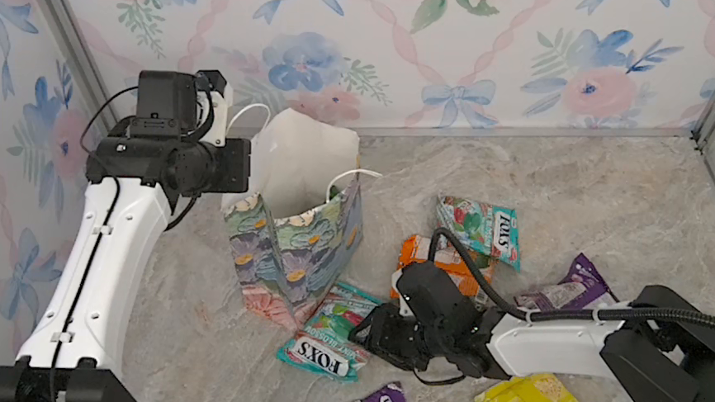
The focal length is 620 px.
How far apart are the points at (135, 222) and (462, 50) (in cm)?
76.1
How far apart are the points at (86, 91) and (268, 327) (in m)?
0.573
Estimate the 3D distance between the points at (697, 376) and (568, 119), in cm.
81.3
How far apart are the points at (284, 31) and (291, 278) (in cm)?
47.4
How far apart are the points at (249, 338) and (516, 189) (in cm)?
54.9
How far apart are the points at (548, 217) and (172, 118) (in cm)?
71.9
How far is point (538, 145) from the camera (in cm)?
121.7
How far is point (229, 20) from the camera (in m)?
1.069
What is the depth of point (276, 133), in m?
0.893
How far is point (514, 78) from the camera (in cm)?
117.6
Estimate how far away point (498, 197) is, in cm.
113.3
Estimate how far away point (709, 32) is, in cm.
109.5
